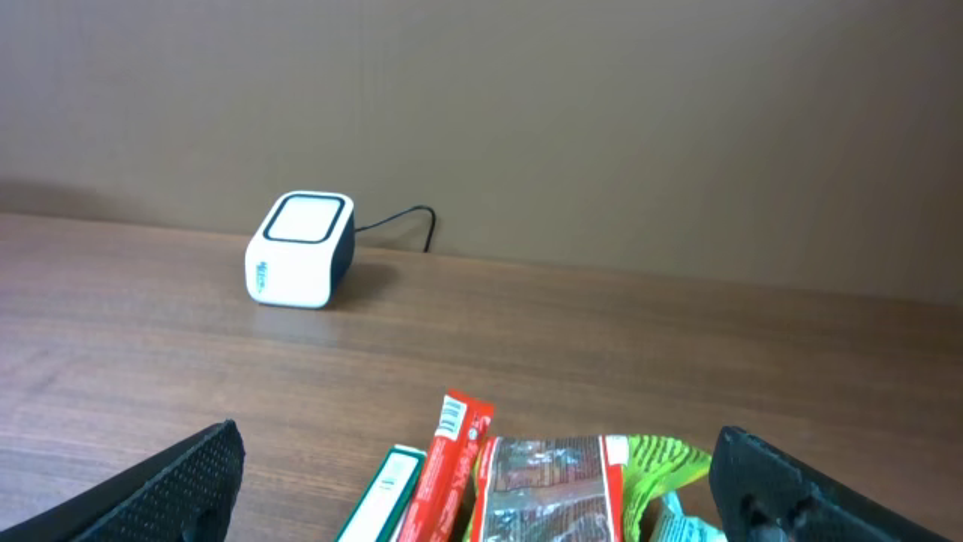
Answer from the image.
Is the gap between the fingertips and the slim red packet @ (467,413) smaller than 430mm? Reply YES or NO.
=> YES
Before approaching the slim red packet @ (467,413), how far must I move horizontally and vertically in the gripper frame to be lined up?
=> 7mm left, then 123mm down
